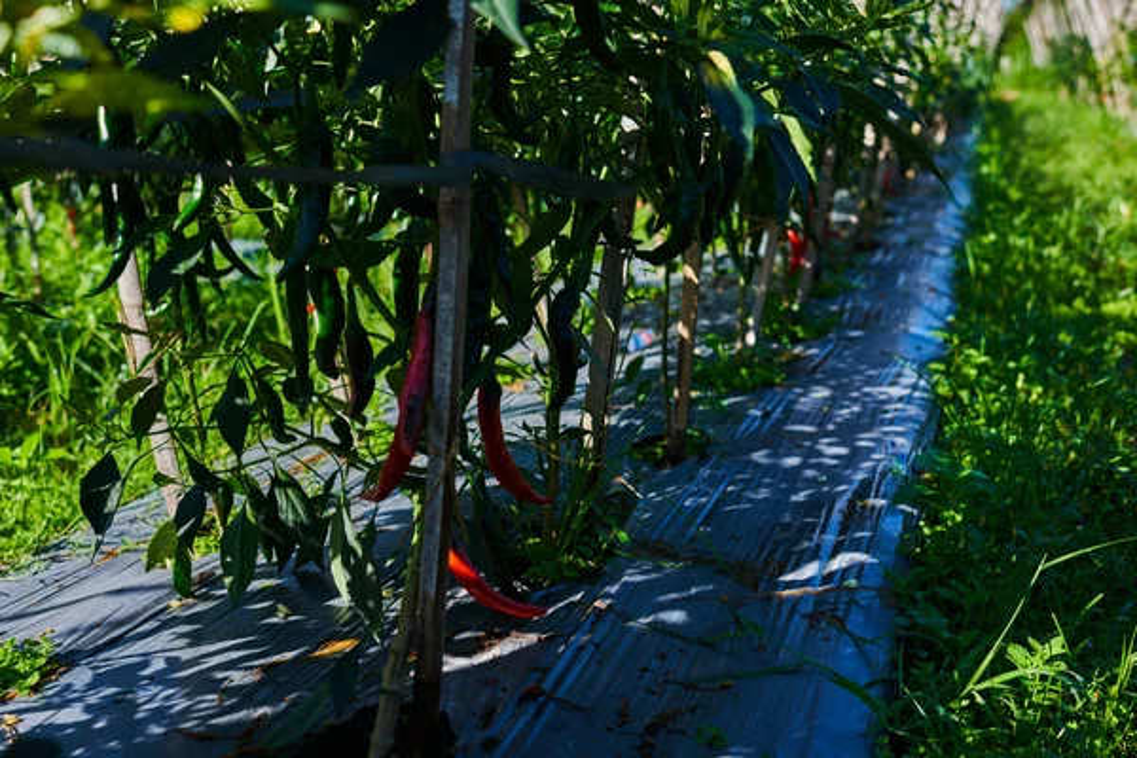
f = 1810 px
The estimated width of the curved red pepper at column 408, row 410 is 2 cm.
The green pepper pod at column 311, row 198 measures 2 cm across.
Measured across, the bamboo stake at column 605, row 336 comes to 2 cm.
In real life, the green pepper pod at column 311, row 198 is about 10 cm long.
The bamboo stake at column 605, row 336 and the green chili pepper at column 480, row 277 differ in depth, and the closer of them is the green chili pepper.
